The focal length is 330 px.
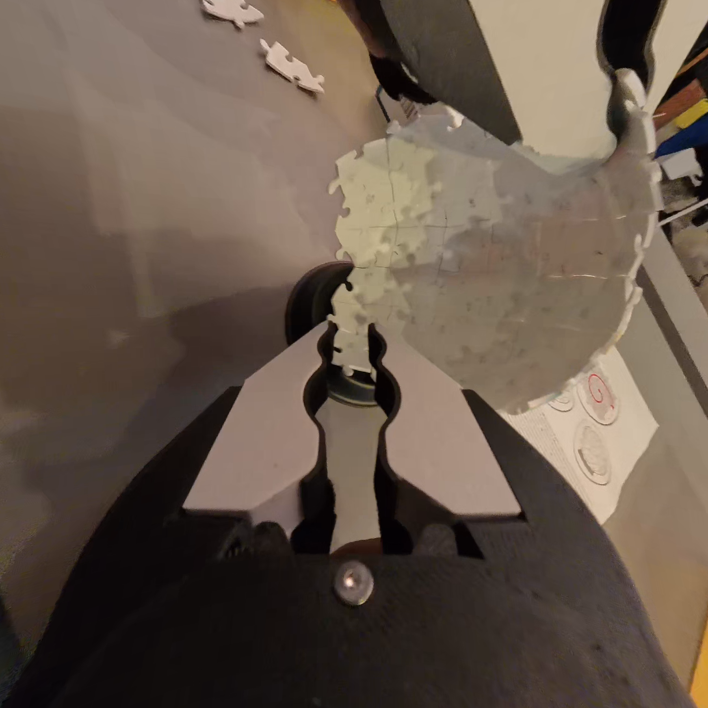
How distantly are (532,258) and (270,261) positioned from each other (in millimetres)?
136

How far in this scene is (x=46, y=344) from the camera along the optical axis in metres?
0.127

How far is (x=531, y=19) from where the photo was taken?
70 millimetres

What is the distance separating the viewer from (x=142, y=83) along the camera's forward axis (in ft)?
0.579

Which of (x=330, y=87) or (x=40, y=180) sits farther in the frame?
(x=330, y=87)

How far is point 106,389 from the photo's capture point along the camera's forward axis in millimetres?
132

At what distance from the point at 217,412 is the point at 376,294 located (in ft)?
0.430

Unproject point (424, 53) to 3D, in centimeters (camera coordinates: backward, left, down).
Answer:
(-6.8, -1.4, -6.1)

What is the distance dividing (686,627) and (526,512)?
35.7cm

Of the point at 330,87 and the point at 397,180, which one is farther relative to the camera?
the point at 330,87

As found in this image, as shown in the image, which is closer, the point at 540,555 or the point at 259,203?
the point at 540,555

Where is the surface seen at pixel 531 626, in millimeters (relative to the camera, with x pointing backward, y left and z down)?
(-45, -24, 38)

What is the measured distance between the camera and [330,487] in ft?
0.529

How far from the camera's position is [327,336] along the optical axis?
124 mm

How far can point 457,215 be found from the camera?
0.584 feet

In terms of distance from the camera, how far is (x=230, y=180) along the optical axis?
0.185 m

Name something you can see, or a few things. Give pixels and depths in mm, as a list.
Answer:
- round black stand (310, 301): 178 mm
- grey table (130, 179): 160 mm

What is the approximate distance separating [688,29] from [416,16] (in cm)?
7.9
